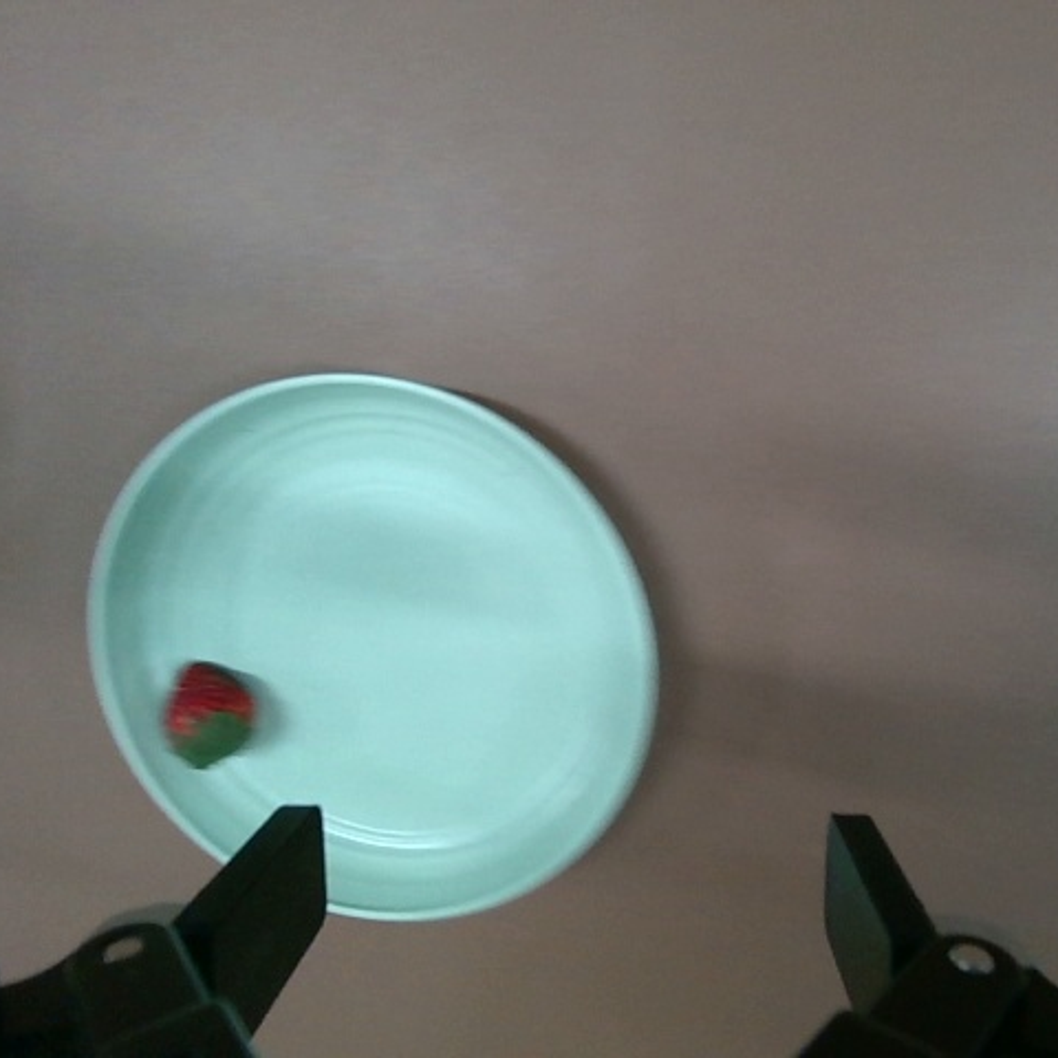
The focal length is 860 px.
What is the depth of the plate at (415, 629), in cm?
29.5
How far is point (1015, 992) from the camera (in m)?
0.098
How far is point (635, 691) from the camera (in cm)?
28.9
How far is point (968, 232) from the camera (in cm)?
27.2
